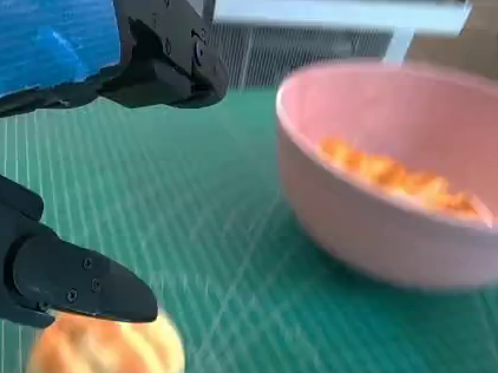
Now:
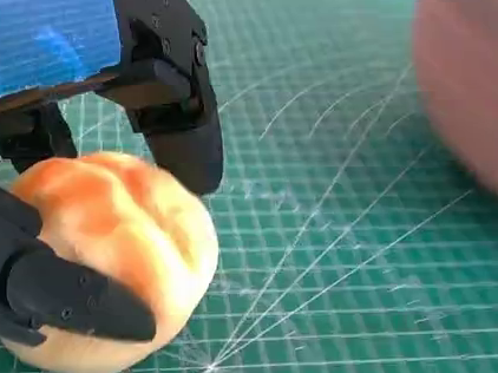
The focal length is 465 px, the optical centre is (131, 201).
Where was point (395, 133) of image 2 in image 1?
[280, 228]
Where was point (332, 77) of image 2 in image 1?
[233, 190]
